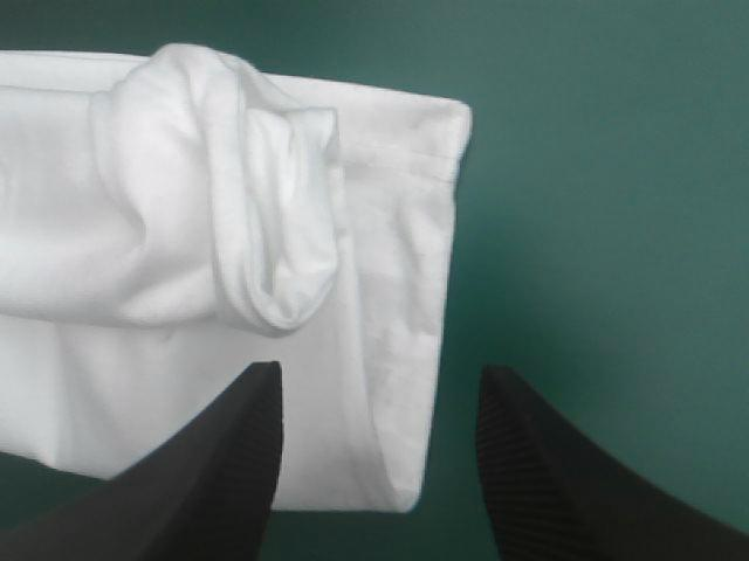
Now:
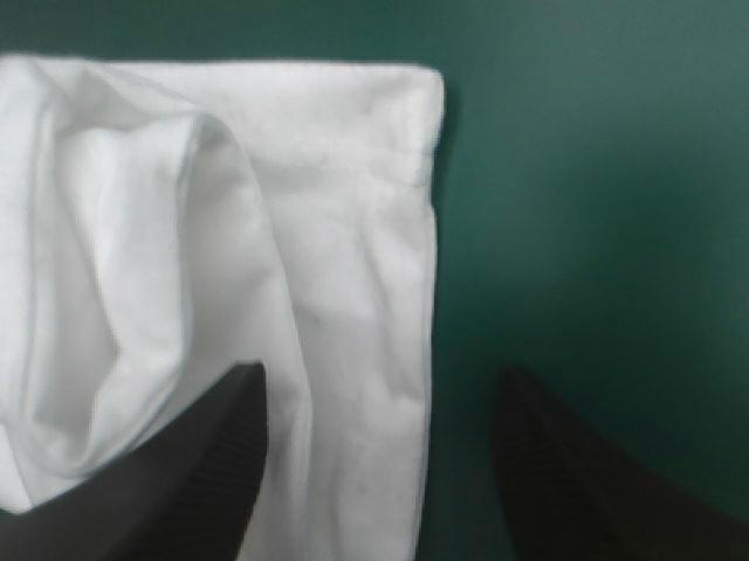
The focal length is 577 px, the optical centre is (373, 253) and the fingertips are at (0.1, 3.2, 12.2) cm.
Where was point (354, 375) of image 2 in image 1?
[381, 320]
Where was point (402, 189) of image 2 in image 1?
[437, 184]
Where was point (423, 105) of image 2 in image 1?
[460, 127]
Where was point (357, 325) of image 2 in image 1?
[387, 282]
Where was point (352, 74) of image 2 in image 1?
[410, 99]
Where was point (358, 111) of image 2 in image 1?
[408, 126]
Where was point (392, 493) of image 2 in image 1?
[412, 404]
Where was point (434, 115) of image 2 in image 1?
[465, 135]
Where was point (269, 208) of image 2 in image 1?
[345, 187]
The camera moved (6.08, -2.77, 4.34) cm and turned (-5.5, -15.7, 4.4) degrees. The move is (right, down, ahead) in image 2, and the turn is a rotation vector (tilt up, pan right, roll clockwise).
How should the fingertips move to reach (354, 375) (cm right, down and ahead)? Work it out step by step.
Match in image 1: (381, 320)
Lens distortion: small
Without the rotation = (381, 320) rotated by (5.5, 15.7, -4.4) degrees = (546, 259)
Parallax in x = 546 - 354 = 192 px
Pixels from centre = 546 - 373 = 173 px
Depth = (focal length * move right - pixels from centre * move ahead) / parallax = (577 * 6.08 - 173 * 4.34) / 192 = (3508.16 - 750.82) / 192 = 2757.34 / 192 = 14.4 cm
Right of the camera = (x - centre x) * depth / focal length = (354 - 373) * 14.4 / 577 = -0.5 cm
Down from the camera = (y - centre y) * depth / focal length = (375 - 253) * 14.4 / 577 = 3.0 cm
Offset = (right, down, depth) - fingertips = (-0.5, 3.0, 14.4) - (0.1, 3.2, 12.2) = (-0.6, -0.2, 2.2) cm
Would closing now pinch that exact spot? no
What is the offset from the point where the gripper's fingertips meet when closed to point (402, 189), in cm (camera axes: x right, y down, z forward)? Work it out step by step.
Match in image 1: (437, 184)
Lens distortion: small
Without the rotation = (437, 184) rotated by (5.5, 15.7, -4.4) degrees = (601, 108)
Parallax in x = 601 - 402 = 199 px
Pixels from centre = 601 - 373 = 228 px
Depth = (focal length * move right - pixels from centre * move ahead) / parallax = (577 * 6.08 - 228 * 4.34) / 199 = (3508.16 - 989.52) / 199 = 2518.64 / 199 = 12.7 cm
Right of the camera = (x - centre x) * depth / focal length = (402 - 373) * 12.7 / 577 = 0.6 cm
Down from the camera = (y - centre y) * depth / focal length = (189 - 253) * 12.7 / 577 = -1.4 cm
Offset = (right, down, depth) - fingertips = (0.6, -1.4, 12.7) - (0.1, 3.2, 12.2) = (0.5, -4.6, 0.5) cm
Would closing now pinch that exact spot? no
